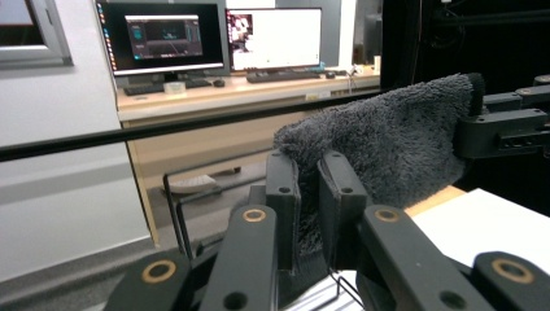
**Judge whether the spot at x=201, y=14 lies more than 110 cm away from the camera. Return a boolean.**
True

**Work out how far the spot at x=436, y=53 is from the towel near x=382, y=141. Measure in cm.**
160.7

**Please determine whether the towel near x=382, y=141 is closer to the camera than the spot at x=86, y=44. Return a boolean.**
True

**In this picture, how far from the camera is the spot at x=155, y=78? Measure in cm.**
162.1

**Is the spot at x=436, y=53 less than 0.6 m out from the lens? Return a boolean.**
False

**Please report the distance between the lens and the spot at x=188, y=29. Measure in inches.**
61.6

